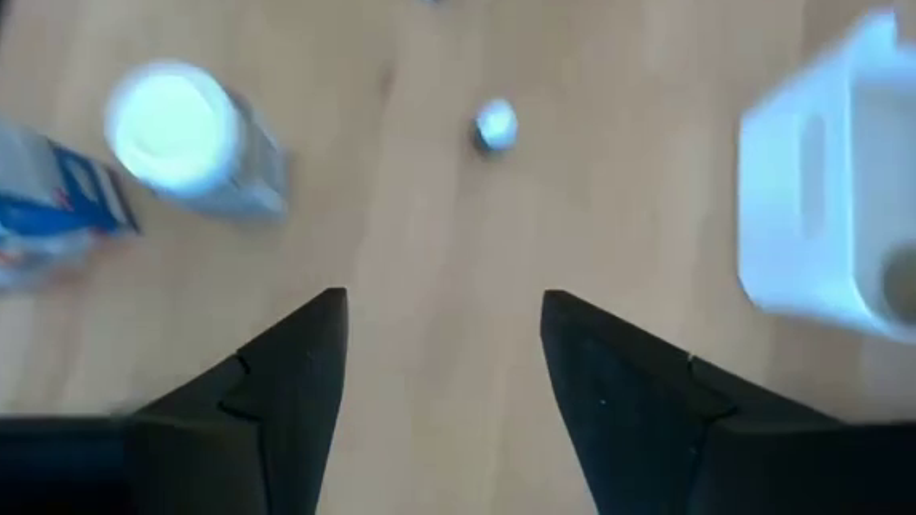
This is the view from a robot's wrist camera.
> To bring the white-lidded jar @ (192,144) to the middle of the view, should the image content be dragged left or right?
right
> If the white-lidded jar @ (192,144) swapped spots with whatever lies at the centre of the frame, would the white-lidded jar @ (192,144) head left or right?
right
